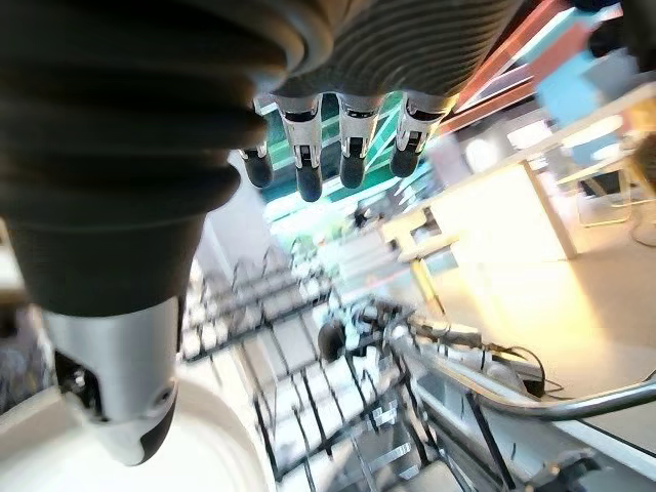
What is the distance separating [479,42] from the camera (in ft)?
0.249

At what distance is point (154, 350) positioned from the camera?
0.077 metres

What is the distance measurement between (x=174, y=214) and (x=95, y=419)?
0.064 metres

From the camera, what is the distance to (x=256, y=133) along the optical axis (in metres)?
0.058

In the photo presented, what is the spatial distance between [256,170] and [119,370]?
0.400 ft

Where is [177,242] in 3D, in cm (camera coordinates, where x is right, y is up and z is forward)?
(-2.6, 0.4, 6.2)

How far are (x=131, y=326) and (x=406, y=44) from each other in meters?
0.085

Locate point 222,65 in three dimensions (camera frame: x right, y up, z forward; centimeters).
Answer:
(-1.3, 2.8, 4.6)

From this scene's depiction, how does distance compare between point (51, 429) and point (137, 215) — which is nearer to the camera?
point (137, 215)

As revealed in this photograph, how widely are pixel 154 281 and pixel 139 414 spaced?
45 mm

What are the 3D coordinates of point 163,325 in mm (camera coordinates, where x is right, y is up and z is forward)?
(-35, -15, 75)

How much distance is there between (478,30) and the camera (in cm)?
7.1

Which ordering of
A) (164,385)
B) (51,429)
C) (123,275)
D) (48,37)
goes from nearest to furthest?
1. (48,37)
2. (123,275)
3. (164,385)
4. (51,429)

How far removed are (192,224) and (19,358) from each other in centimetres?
20.5

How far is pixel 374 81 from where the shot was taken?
82 millimetres

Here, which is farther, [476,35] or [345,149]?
[345,149]

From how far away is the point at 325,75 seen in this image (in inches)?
3.15

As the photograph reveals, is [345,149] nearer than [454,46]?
No

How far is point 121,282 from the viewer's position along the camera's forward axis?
0.061m

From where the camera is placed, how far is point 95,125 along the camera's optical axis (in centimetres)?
4.0

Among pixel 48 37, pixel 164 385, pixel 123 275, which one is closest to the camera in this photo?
pixel 48 37

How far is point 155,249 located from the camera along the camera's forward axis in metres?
0.059

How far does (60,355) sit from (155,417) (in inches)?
1.38
